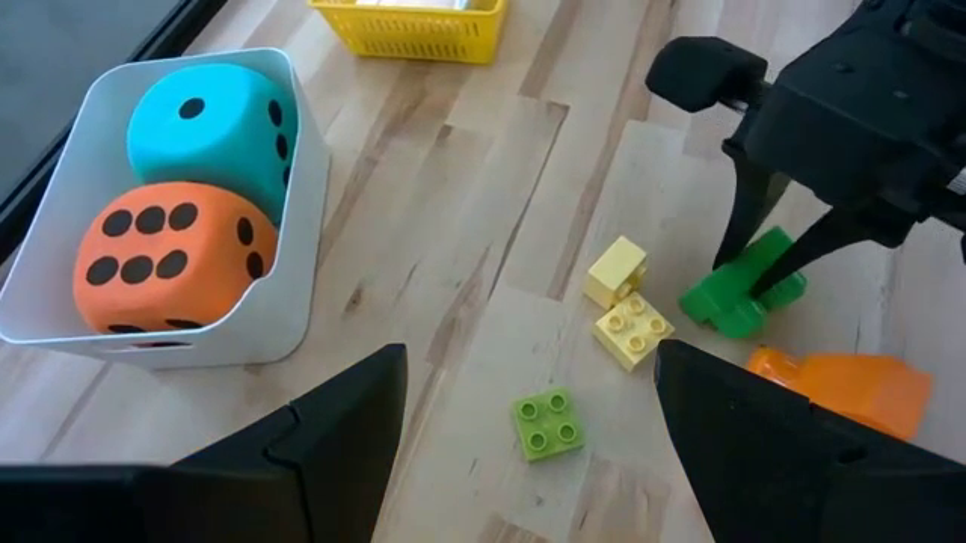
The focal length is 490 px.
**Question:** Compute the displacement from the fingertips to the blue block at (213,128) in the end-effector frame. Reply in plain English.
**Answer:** From the current fingertip position, the blue block at (213,128) is reached by moving 171 millimetres left, 40 millimetres up and 199 millimetres forward.

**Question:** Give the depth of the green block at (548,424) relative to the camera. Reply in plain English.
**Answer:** Relative to the camera, the green block at (548,424) sits at a depth of 257 millimetres.

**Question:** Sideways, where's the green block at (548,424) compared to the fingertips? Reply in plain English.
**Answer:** To be in line with the green block at (548,424), the fingertips should slide 22 millimetres right.

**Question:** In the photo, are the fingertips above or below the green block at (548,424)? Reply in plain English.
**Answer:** In the photo, the fingertips are above the green block at (548,424).

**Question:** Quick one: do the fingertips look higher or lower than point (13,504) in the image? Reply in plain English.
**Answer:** The fingertips are higher in the image.

